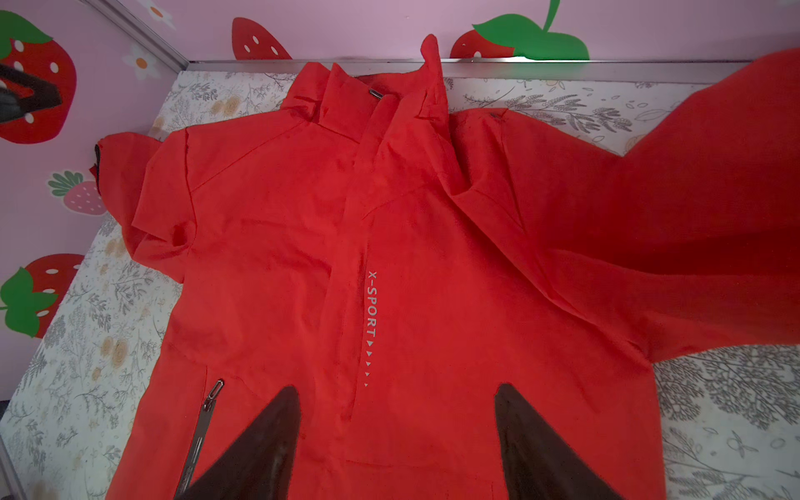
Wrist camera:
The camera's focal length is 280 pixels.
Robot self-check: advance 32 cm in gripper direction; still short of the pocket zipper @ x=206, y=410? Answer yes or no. No.
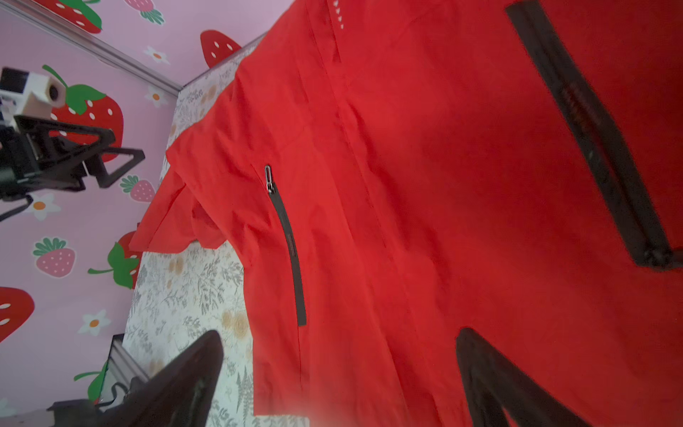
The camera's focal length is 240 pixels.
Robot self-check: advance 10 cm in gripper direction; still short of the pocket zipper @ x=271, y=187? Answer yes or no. Yes.
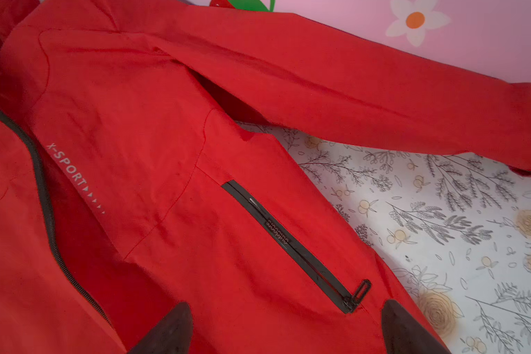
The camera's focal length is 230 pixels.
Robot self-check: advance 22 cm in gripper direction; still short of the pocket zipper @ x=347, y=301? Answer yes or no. No.
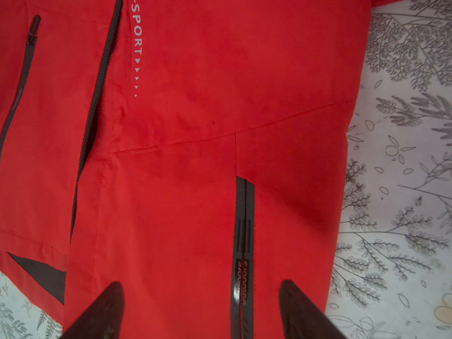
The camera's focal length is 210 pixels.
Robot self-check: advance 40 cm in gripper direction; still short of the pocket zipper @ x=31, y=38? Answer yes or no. No.
